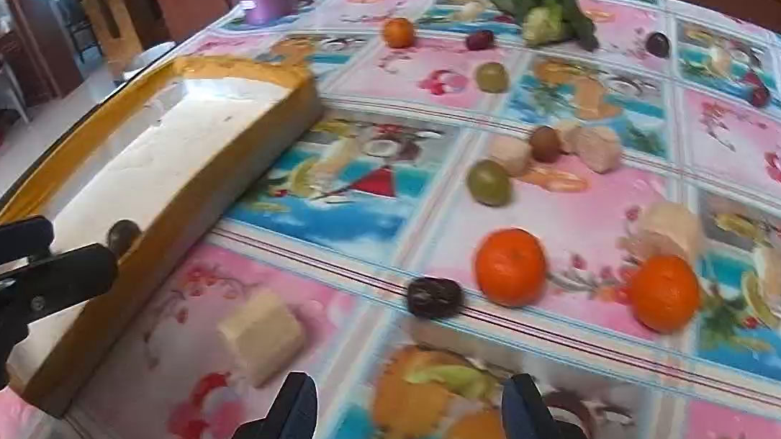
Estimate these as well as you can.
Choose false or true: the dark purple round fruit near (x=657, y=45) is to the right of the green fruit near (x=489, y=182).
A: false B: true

B

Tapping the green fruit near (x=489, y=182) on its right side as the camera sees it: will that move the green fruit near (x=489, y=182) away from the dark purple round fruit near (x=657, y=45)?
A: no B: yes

B

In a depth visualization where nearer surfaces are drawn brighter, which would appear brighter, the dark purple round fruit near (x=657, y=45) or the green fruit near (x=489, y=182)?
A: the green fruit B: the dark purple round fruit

A

